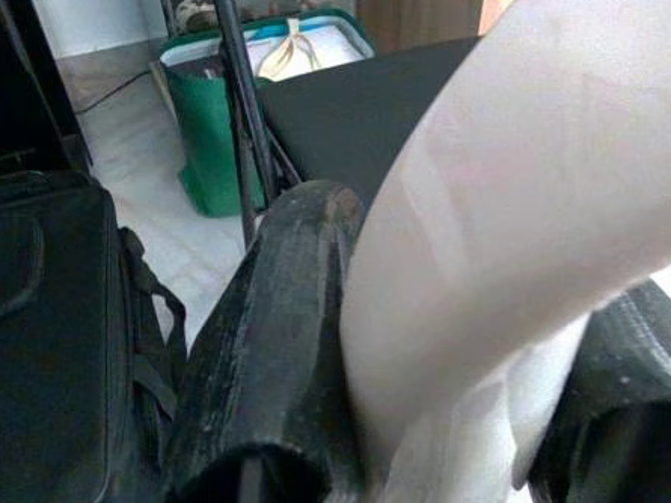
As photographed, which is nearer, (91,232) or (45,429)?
(45,429)

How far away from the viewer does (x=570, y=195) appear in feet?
0.20

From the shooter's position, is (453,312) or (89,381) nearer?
(453,312)

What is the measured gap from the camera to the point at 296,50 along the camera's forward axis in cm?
103.2

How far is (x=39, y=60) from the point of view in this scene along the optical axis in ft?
2.99

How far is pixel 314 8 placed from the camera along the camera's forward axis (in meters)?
1.21

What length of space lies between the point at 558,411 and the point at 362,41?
105.9 cm

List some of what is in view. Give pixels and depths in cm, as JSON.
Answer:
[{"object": "green bag", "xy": [204, 140], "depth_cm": 99.8}]

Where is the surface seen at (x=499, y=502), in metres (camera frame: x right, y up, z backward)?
(0.018, -0.027, -0.067)

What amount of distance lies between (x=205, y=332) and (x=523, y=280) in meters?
0.03

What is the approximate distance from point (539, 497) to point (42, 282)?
765 millimetres

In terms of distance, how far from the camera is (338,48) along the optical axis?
3.393ft

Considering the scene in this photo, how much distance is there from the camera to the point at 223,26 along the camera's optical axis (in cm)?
56.5

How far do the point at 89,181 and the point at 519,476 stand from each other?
2.860 ft

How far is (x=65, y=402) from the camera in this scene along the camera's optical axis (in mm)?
619

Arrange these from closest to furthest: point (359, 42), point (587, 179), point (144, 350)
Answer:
point (587, 179)
point (144, 350)
point (359, 42)

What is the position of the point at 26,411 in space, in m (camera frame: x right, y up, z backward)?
(-0.305, -0.157, -0.614)

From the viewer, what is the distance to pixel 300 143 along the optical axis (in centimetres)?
63.1
